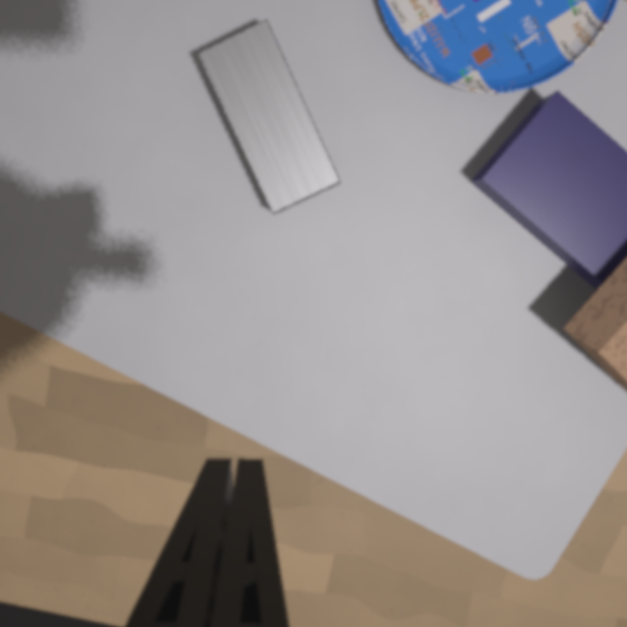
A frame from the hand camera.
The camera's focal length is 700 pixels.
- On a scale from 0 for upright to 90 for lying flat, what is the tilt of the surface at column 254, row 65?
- Approximately 90 deg.
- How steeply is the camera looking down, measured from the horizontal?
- Approximately 82 deg.
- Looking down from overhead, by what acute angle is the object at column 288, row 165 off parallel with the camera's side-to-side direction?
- Approximately 65 deg.
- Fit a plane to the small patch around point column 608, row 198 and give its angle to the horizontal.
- Approximately 0 deg.
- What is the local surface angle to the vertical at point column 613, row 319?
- Approximately 33 deg.
